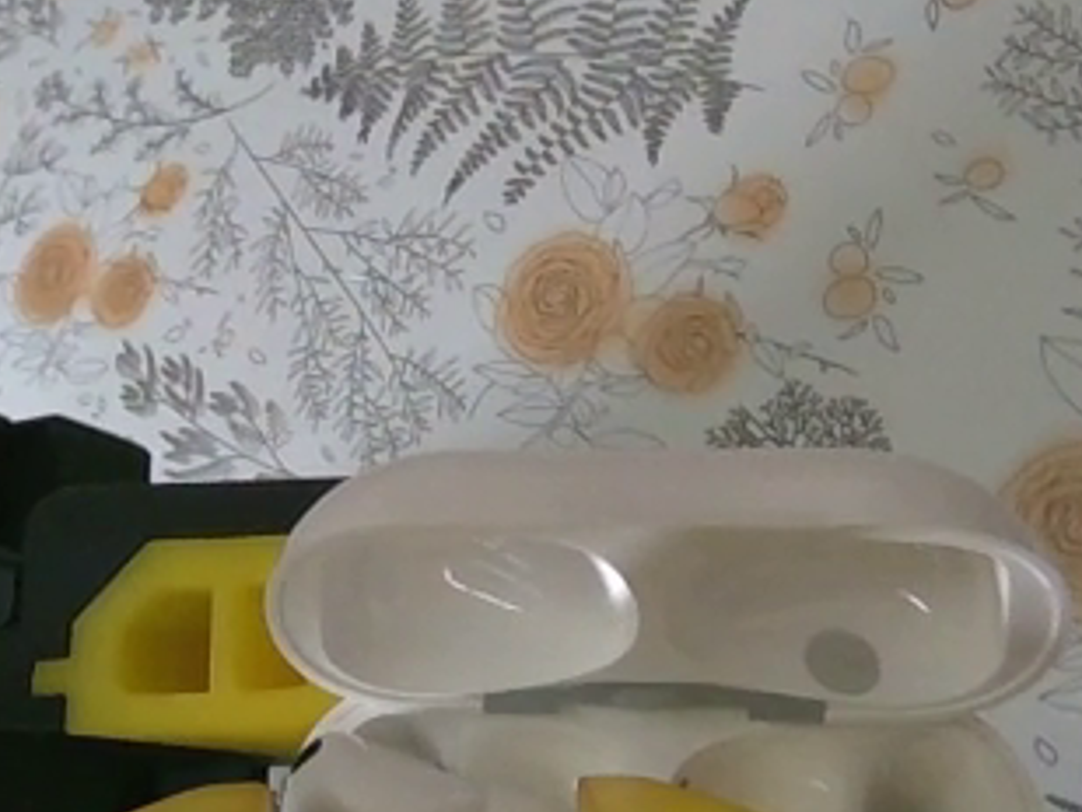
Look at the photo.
depth of the lid (inches):
4
the lid overall length (inches):
2
